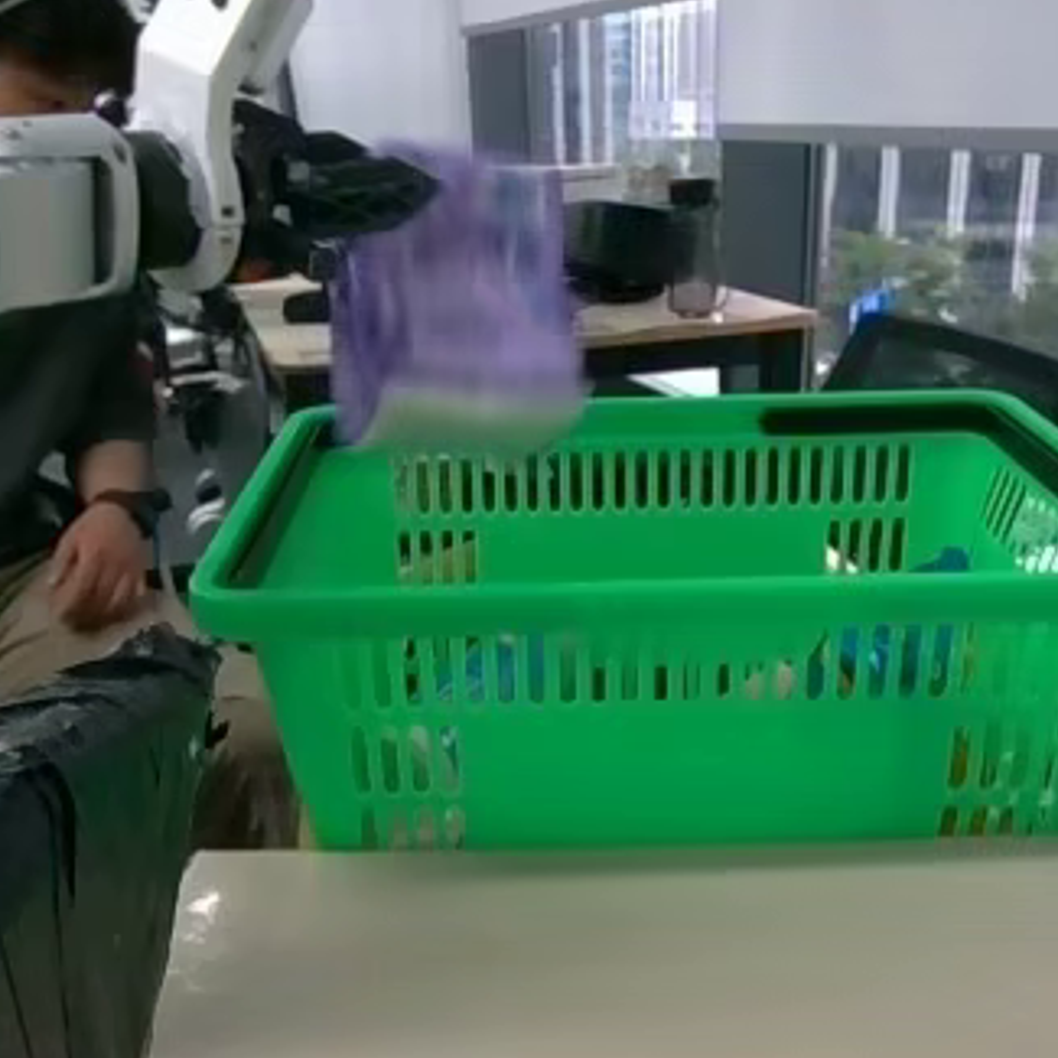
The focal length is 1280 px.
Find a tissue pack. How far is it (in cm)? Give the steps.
Pixel: (454, 297)
Edge pixels: (330, 299), (571, 289)
Size in pixels = √((571 − 330)² + (299 − 289)²) = 241 px
Physical size ≈ 11.5 cm
Depth = focal length × physical size ÷ size in pixels = 1280 × 11.5 ÷ 241 = 61.1 cm
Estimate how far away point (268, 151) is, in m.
0.471
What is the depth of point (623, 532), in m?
0.727
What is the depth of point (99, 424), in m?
1.192
